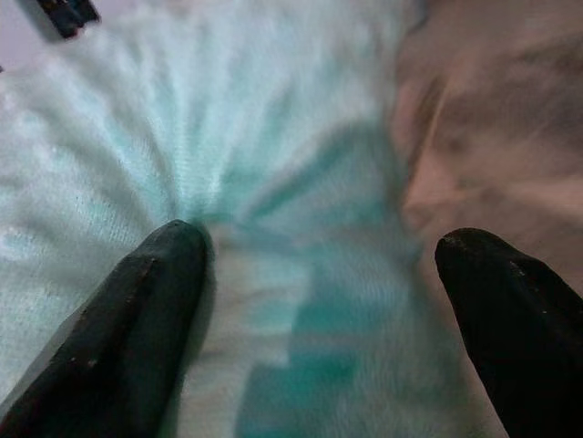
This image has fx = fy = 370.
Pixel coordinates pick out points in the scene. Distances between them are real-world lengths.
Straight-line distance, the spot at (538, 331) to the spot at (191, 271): 7 cm.
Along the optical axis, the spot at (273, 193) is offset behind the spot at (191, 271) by 3 cm.
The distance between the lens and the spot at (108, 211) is 10 cm.
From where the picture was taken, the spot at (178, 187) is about 11 cm away.
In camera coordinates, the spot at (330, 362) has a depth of 8 cm.
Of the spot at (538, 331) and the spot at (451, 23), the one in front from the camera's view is the spot at (538, 331).
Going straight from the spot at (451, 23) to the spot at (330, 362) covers 95 cm.
